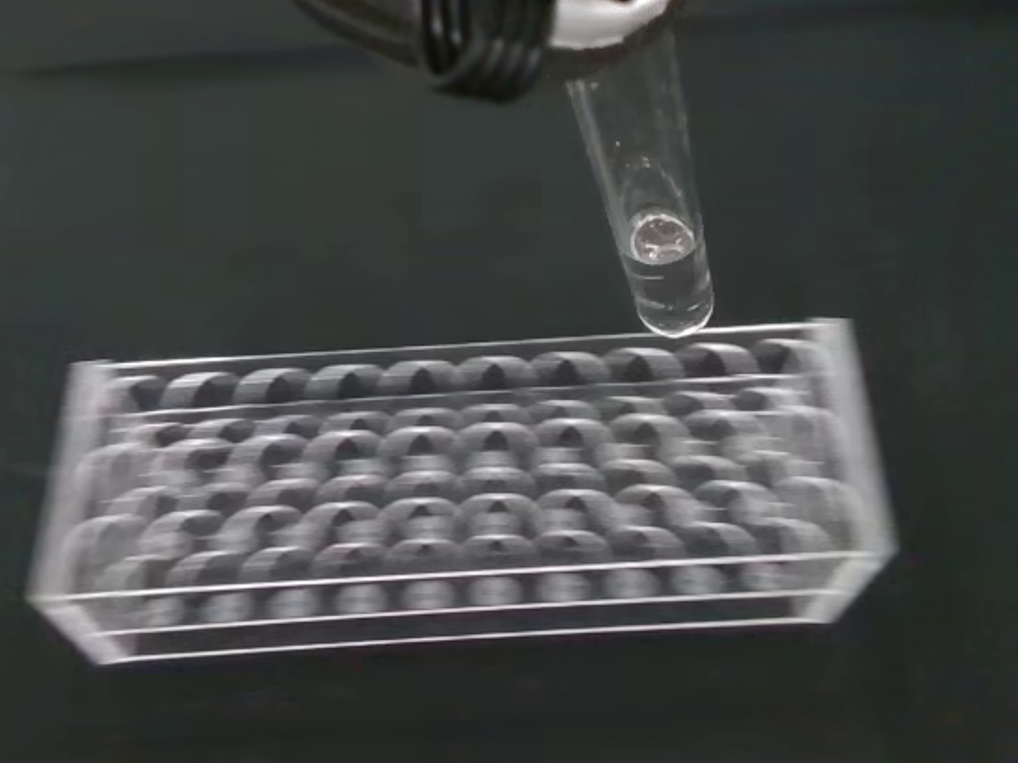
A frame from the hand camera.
The rack is approximately 11.7cm in width.
The longest visible dimension of the rack is 31.7cm.
